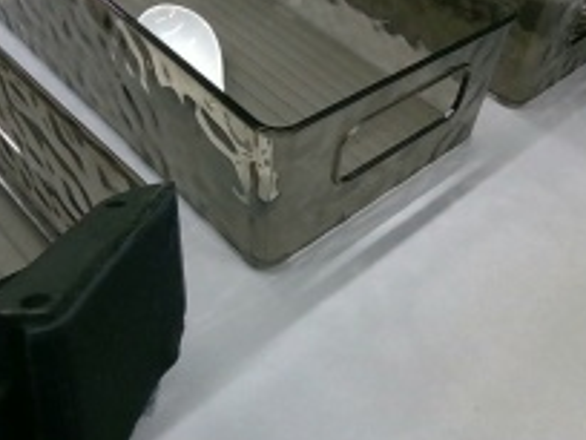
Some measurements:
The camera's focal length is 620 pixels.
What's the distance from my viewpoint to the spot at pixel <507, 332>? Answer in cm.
About 24.7 cm
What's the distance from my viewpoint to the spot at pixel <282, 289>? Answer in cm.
About 25.4 cm
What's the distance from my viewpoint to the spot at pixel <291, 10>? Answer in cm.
About 39.4 cm
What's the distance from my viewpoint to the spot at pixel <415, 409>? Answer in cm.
About 22.4 cm
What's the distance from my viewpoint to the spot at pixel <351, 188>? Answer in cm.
About 26.2 cm
